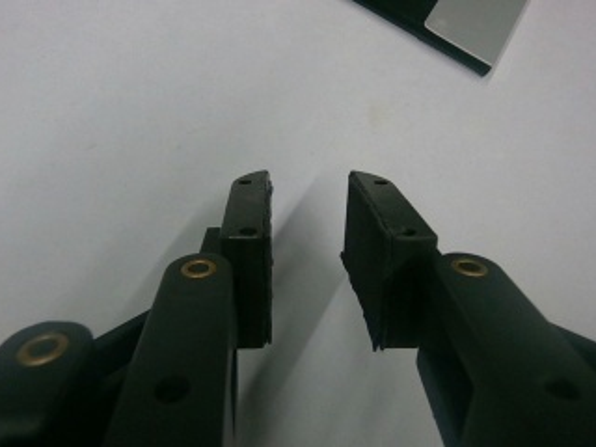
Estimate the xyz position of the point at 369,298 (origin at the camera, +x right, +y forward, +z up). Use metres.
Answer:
(0.014, 0.083, -0.015)

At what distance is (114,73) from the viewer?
0.13 m

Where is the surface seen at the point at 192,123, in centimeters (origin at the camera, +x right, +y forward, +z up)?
(-3.3, 12.5, 3.1)

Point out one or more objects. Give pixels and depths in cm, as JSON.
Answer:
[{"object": "plate", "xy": [464, 23], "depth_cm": 15.8}]

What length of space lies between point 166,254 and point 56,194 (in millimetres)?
35

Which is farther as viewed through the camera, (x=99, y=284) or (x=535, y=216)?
(x=535, y=216)

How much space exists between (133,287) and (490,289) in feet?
0.28

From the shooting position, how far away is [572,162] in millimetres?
145

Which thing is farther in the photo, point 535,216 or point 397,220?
point 535,216

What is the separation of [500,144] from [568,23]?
0.07 meters

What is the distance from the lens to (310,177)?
126 millimetres

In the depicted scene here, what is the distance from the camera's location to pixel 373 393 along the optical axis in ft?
0.35

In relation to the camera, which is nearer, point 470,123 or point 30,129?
point 30,129

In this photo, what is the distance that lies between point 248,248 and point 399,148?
0.254 ft

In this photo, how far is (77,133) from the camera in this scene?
0.12 metres

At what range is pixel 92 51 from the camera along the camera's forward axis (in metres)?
0.13

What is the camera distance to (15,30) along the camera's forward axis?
0.12m

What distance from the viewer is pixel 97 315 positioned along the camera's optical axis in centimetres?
10.2
